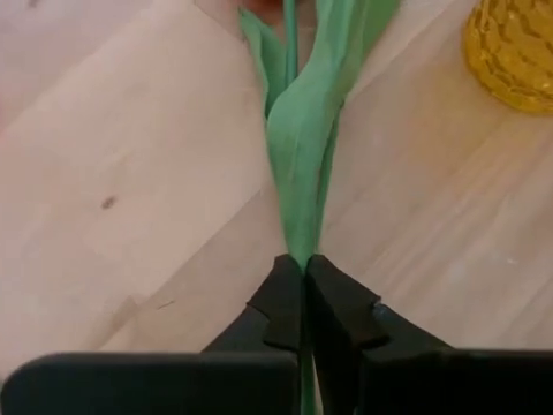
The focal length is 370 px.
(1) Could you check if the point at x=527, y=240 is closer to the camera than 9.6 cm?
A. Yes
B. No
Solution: B
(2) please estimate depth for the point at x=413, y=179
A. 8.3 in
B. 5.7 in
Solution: B
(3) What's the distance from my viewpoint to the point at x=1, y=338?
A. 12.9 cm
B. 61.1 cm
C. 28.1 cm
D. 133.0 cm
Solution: A
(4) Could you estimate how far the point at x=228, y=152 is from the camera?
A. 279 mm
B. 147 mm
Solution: B
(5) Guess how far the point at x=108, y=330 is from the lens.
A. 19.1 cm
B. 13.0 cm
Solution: B
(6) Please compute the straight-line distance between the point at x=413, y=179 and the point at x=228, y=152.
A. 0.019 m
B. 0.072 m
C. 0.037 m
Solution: B
